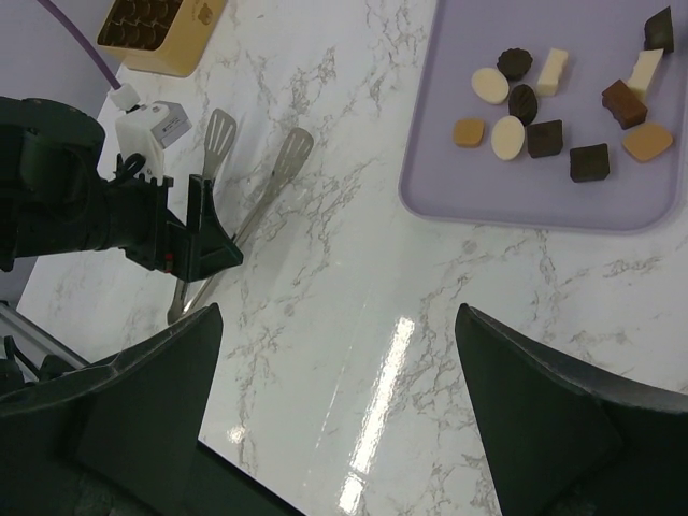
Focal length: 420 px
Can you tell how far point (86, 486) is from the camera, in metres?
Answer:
0.072
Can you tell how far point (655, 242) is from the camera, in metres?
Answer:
0.315
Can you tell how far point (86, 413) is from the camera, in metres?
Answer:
0.071
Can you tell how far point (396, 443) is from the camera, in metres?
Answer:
0.364
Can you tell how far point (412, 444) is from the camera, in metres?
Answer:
0.357
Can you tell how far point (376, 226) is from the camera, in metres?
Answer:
0.423
